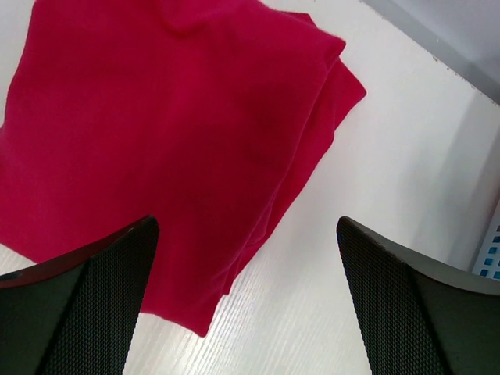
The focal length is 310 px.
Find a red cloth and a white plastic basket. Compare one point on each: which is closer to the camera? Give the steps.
Red cloth: pixel (188, 112), depth ≈ 18.0 cm
White plastic basket: pixel (487, 266), depth ≈ 25.5 cm
Depths: 18.0 < 25.5
Closer to the camera: red cloth
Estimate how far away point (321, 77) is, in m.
0.157
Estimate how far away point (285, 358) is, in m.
0.232
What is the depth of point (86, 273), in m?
0.088
